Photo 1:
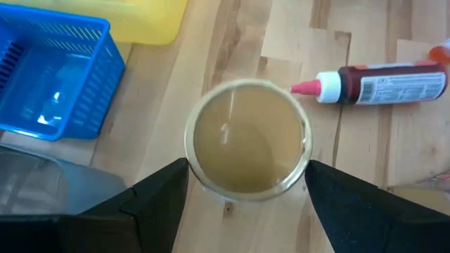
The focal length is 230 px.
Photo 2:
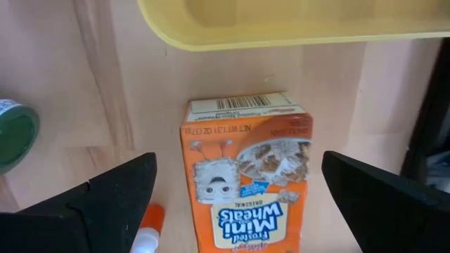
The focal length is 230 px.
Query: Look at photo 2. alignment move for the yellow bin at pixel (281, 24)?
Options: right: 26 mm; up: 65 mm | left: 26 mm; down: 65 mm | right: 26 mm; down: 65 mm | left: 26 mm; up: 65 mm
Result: right: 26 mm; up: 65 mm
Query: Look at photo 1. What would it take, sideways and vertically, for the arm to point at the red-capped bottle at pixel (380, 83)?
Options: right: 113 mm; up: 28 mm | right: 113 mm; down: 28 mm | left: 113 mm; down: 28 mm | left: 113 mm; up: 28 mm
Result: right: 113 mm; up: 28 mm
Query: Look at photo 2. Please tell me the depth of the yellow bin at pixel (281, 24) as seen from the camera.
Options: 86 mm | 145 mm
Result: 145 mm
